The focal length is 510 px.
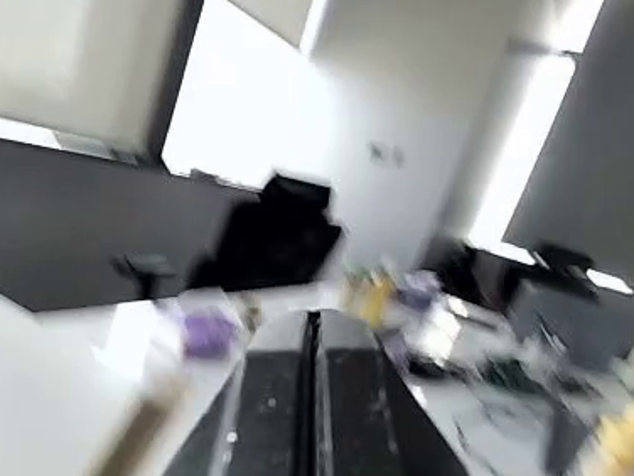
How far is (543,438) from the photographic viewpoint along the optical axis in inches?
35.55

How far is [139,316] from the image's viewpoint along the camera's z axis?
3.108ft

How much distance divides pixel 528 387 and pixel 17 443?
1.006 metres

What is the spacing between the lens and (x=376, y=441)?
0.061m

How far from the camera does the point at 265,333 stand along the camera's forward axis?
0.273ft

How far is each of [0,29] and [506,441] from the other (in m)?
1.735

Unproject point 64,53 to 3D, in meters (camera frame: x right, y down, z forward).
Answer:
(-0.819, -0.594, 1.766)

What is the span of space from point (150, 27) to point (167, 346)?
1.552 meters

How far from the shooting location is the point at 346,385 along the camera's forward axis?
6.9cm

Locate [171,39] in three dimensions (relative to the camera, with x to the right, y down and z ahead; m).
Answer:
(-0.562, -0.757, 2.094)

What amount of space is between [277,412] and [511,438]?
935 mm

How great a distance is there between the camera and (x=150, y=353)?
80.6 cm

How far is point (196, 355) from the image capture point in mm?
834

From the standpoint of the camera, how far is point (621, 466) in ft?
2.025

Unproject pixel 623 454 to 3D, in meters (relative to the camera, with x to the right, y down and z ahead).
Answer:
(0.387, 0.274, 0.616)

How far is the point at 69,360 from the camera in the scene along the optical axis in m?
0.717
